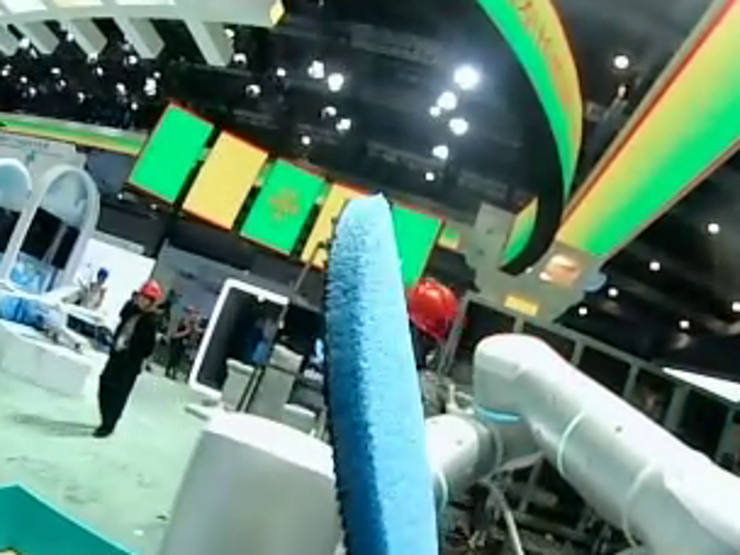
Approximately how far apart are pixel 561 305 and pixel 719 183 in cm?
288.9

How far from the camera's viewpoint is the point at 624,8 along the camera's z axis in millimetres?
4095

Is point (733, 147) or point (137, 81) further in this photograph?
point (137, 81)

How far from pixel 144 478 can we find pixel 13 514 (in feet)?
11.445

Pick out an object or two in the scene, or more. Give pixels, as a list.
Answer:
- insole (380, 517)

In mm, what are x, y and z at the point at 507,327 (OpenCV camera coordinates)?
(637, 224, 2336)

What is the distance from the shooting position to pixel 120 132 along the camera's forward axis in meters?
7.269

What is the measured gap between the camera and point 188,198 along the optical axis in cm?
699.1

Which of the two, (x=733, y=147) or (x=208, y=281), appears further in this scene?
(x=208, y=281)

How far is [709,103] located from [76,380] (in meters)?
6.893

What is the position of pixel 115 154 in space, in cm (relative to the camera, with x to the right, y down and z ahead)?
(-395.1, -207.5, 721.2)

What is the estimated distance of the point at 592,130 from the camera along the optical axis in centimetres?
549.0

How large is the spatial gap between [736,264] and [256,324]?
6.748m

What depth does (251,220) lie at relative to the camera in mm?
7156

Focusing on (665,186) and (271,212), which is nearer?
(665,186)

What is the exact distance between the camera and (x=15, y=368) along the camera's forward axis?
4.634m

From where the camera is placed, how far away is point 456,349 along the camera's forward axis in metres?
2.380

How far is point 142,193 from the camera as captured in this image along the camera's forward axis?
6872 millimetres
